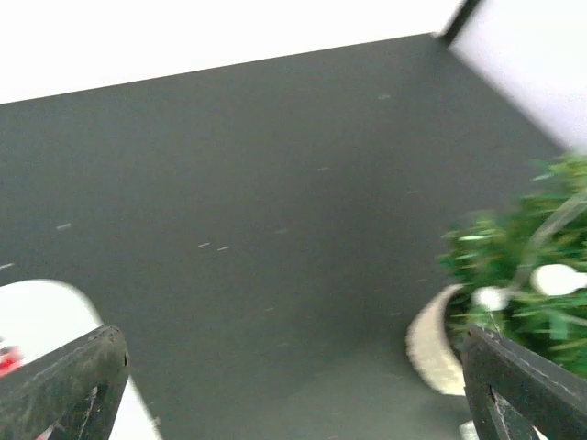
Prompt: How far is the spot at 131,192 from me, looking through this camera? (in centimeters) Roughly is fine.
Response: Estimated at 39 cm.

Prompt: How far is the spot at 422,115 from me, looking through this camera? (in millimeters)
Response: The spot at 422,115 sits about 623 mm away.

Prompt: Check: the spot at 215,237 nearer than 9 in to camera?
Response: no

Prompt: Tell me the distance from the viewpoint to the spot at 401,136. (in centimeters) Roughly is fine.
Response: Close to 58 cm.

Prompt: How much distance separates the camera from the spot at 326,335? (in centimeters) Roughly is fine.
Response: 37 cm, roughly.

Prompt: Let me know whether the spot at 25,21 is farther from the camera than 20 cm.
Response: yes

